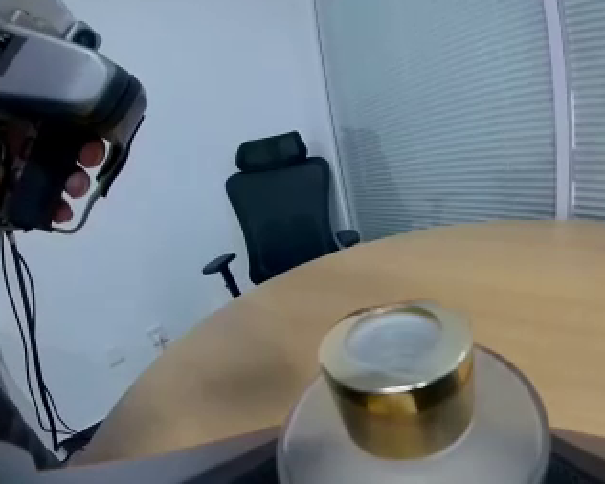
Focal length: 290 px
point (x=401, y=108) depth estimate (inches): 38.4
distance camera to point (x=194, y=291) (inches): 61.5
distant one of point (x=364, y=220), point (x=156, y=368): point (x=364, y=220)
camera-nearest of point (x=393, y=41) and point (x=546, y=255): point (x=546, y=255)
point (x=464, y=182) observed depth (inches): 31.7
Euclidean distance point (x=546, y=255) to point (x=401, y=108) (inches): 31.8
